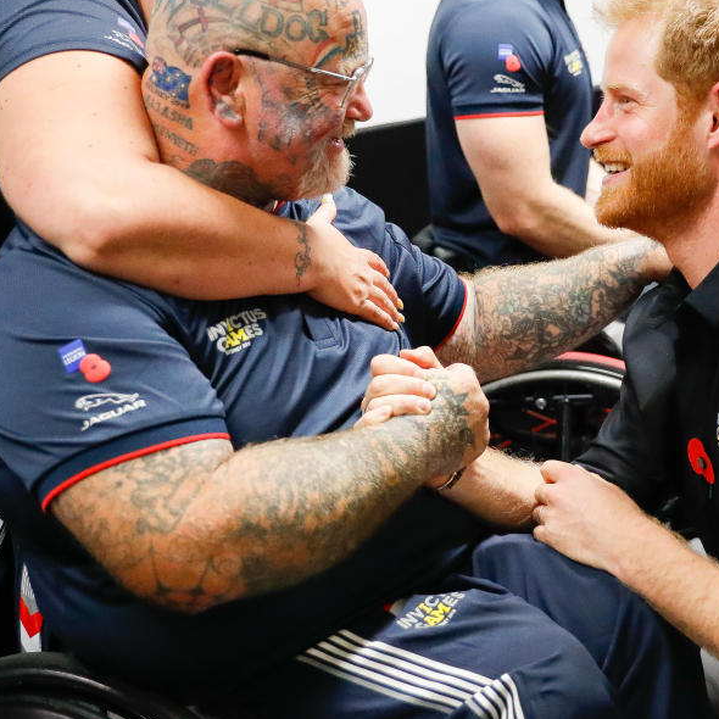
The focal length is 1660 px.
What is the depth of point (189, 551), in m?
1.42
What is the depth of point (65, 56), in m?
1.56
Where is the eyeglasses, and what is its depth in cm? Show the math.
Pixel: (341, 77)
Edge pixels: (226, 50), (361, 85)
Span in pixels = sqrt((361 - 226)^2 + (85 - 50)^2) = 139 px
Real span: about 13.5 cm
Distance = focal length * real span / span in pixels = 1660 * 13.5 / 139 = 161.2 cm
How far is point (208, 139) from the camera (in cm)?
155.9
